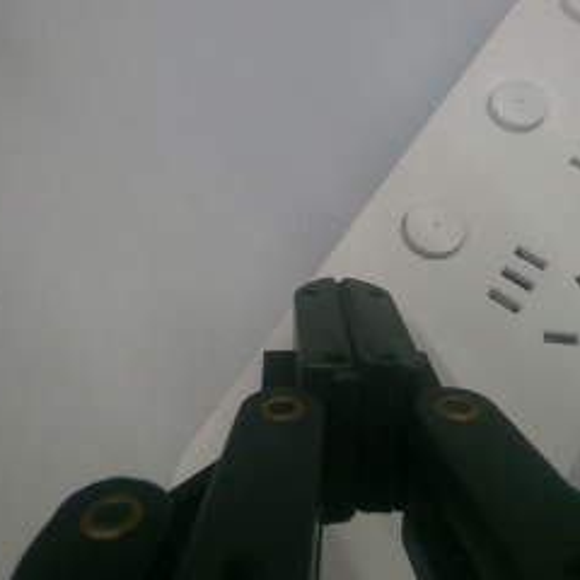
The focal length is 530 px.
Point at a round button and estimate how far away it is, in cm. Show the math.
Location: (433, 223)
Endpoints: (404, 228), (465, 228)
Span in the image = 465 - 404 = 61 px
Physical span ~ 1.4 cm
Distance = focal length * physical span / span in the image = 530 * 1.4 / 61 = 12.2 cm
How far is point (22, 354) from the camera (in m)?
0.15
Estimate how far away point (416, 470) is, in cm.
7.0
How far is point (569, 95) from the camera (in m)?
0.14
